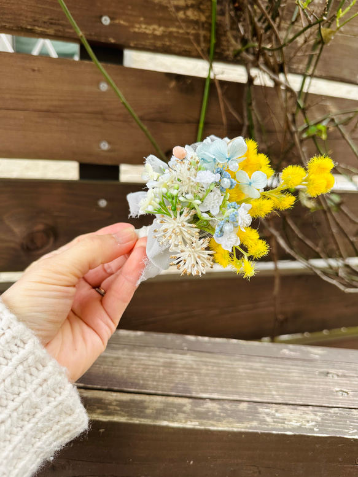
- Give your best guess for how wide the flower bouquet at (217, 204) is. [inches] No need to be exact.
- 4 in, roughly.
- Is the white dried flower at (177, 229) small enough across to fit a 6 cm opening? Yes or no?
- Yes
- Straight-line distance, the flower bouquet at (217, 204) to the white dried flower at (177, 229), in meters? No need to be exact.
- It comes to 0.03 m.
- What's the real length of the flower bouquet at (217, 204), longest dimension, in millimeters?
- Estimated 138 mm.
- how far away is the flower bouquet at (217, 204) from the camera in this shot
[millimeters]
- 270 mm, roughly.
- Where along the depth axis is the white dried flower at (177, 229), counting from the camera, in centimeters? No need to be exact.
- It's 28 cm away.
